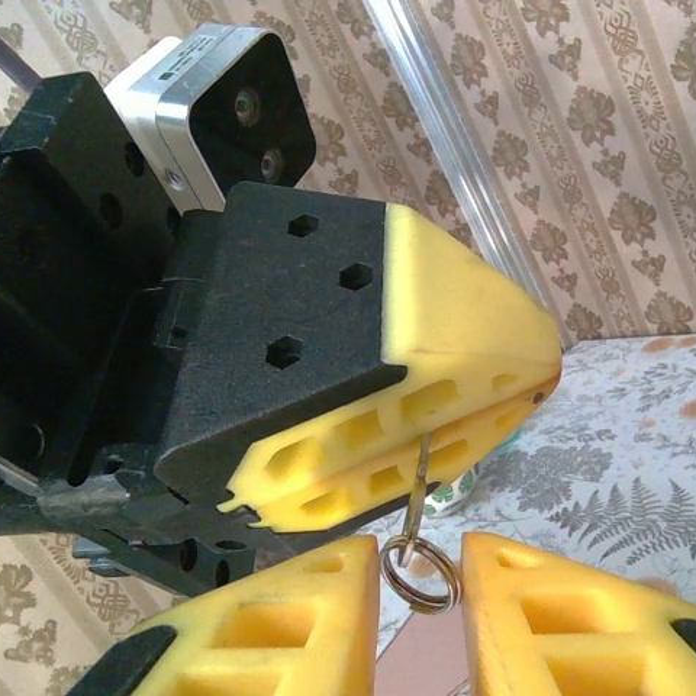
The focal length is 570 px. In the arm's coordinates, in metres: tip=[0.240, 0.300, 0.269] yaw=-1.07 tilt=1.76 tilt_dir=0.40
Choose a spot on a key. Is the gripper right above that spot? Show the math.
Key: at (422, 467)
Where the gripper would land: (420, 563)
Offset right in the image ≈ 0.005 m
Offset up in the image ≈ 0.012 m
Image right, in the arm's axes = (cos(yaw), sin(yaw)) = (cos(-1.07), sin(-1.07)) = (0.480, -0.877)
Image up, in the arm's axes = (-sin(yaw), cos(yaw)) = (0.877, 0.480)
Move = offset right × image right + offset up × image up = 0.005 × (0.480, -0.877) + 0.012 × (0.877, 0.480) = (0.013, 0.001) m
New position = tip + move = (0.240, 0.300) + (0.013, 0.001) = (0.253, 0.301) m
Distance to move = √(0.013² + 0.001²) = 0.013 m
Lined up (within 0.02 m)? 0.013 < 0.02, so yes
